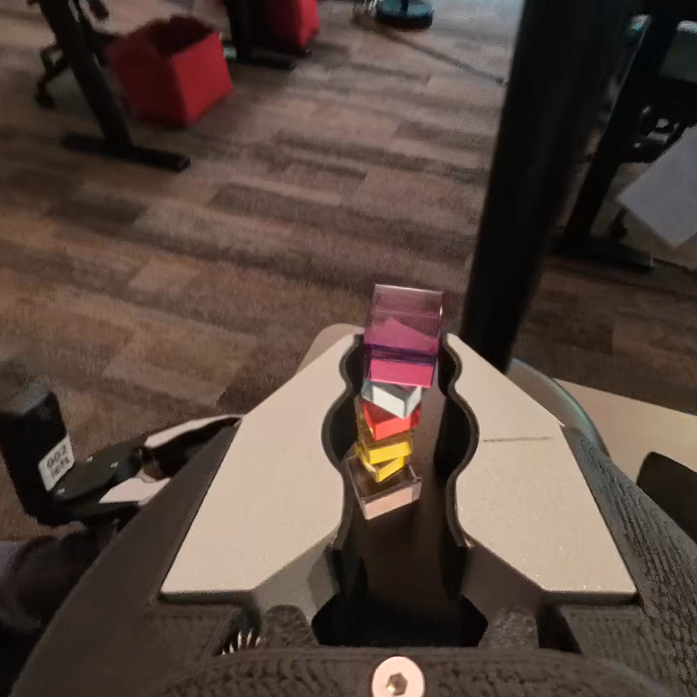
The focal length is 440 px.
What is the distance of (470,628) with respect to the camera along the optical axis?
23.7 centimetres

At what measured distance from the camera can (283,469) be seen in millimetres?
85

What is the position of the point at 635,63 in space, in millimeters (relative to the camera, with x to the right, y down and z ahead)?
(728, -710, 1083)

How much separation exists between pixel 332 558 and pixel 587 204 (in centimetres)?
159.1

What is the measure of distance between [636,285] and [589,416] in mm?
1334

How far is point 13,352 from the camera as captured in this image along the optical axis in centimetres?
137.3

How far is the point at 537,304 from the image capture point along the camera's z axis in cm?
137.3

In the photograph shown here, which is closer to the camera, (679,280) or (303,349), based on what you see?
(303,349)

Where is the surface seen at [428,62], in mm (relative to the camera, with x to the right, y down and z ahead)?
(479, -1616, 2611)

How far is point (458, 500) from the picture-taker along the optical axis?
0.243 feet

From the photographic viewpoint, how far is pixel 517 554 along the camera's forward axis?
0.06 m

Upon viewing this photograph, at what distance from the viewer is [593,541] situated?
0.210 feet

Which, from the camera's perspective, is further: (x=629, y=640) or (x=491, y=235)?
(x=491, y=235)

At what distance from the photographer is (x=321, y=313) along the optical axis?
1.40m

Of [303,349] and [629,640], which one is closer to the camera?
[629,640]

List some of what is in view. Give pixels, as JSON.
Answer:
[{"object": "purple see-through cube", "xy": [403, 336]}]

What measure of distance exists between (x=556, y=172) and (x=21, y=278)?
1809mm
